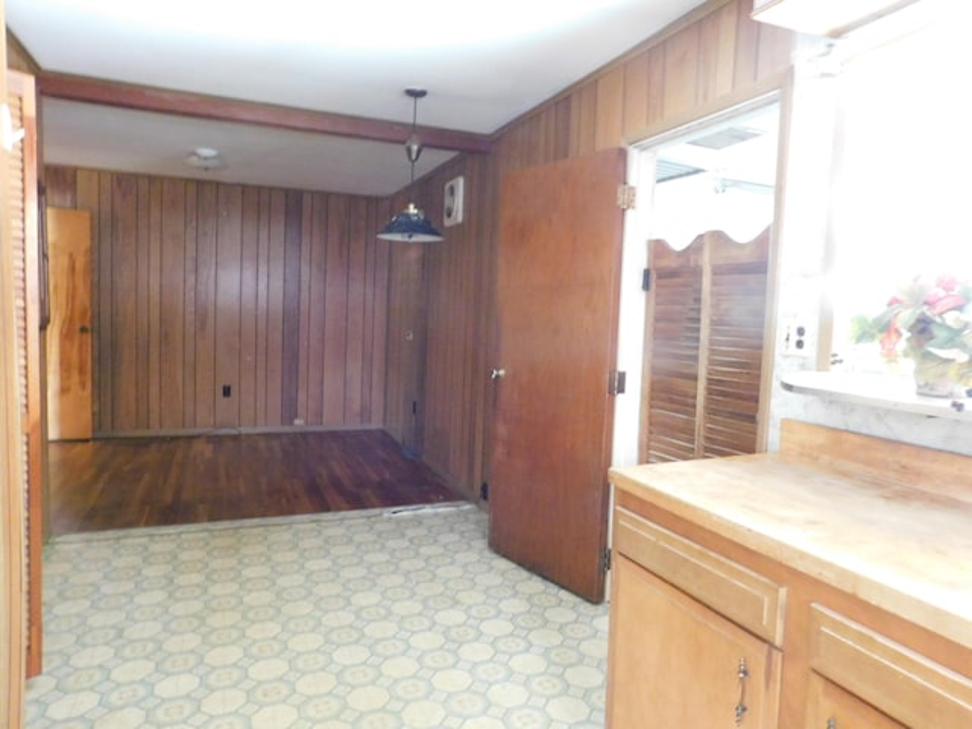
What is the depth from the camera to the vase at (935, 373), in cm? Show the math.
Edge pixels: (913, 374), (956, 374)
True size parallel to the image plane ≈ 9.6 cm
Size in pixels = 956 - 913 = 43 px
Focal length ≈ 630 px
Distance from the camera = focal length · true size / size in pixels = 630 · 9.6 / 43 = 140.7 cm
